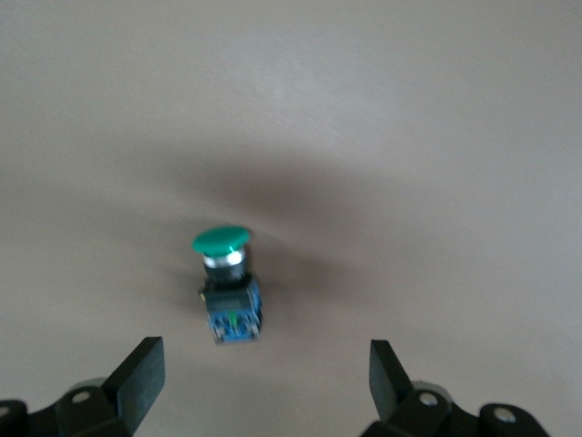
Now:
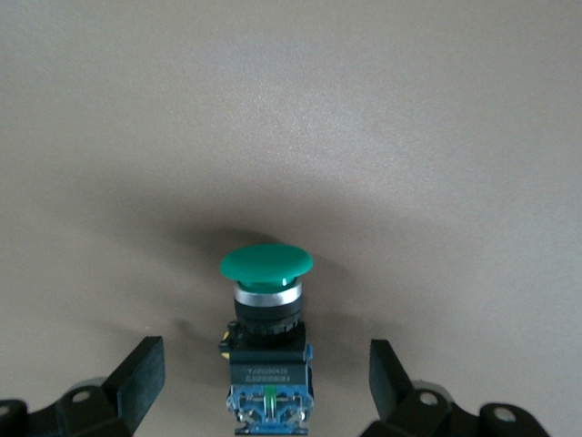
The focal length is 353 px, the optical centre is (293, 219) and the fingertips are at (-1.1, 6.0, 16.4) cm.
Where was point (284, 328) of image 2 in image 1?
[235, 279]
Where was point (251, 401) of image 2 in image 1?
[221, 321]
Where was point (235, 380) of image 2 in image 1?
[209, 309]
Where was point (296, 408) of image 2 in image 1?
[249, 323]
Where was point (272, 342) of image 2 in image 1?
[229, 286]
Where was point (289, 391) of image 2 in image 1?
[243, 314]
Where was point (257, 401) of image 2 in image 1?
[225, 321]
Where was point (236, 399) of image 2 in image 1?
[212, 321]
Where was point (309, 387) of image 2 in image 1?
[257, 309]
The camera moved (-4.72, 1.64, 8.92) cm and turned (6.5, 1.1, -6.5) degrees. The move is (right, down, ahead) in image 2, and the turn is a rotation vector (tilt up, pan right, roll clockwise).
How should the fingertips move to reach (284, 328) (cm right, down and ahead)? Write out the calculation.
Same point in image 1: (235, 279)
Lens distortion: small
Without the rotation = (235, 279) rotated by (-6.5, -1.1, 6.5) degrees = (218, 314)
Shift in x = 218 − 284 = -66 px
Pixels from centre = 218 − 293 = -75 px
Depth = (focal length × move right − pixels from centre × move ahead) ÷ shift = (353 × (-4.72) − (-75) × 8.92) ÷ (-66) = (-1666.16 − (-669)) ÷ (-66) = -997.16 ÷ (-66) = 15.1 cm
Right of the camera = (x − centre x) × depth ÷ focal length = (284 − 293) × 15.1 ÷ 353 = -0.4 cm
Down from the camera = (y − centre y) × depth ÷ focal length = (328 − 219) × 15.1 ÷ 353 = 4.7 cm
Offset = (right, down, depth) − fingertips = (-0.4, 4.7, 15.1) − (-1.1, 6.0, 16.4) = (0.7, -1.3, -1.3) cm
Between the fingers? maybe
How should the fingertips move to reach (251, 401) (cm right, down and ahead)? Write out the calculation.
Same point in image 1: (221, 321)
Lens distortion: small
Without the rotation = (221, 321) rotated by (-6.5, -1.1, 6.5) degrees = (197, 357)
Shift in x = 197 − 251 = -54 px
Pixels from centre = 197 − 293 = -96 px
Depth = (focal length × move right − pixels from centre × move ahead) ÷ shift = (353 × (-4.72) − (-96) × 8.92) ÷ (-54) = (-1666.16 − (-856.32)) ÷ (-54) = -809.84 ÷ (-54) = 15.0 cm
Right of the camera = (x − centre x) × depth ÷ focal length = (251 − 293) × 15.0 ÷ 353 = -1.8 cm
Down from the camera = (y − centre y) × depth ÷ focal length = (401 − 219) × 15.0 ÷ 353 = 7.7 cm
Offset = (right, down, depth) − fingertips = (-1.8, 7.7, 15.0) − (-1.1, 6.0, 16.4) = (-0.7, 1.7, -1.4) cm
Between the fingers? maybe
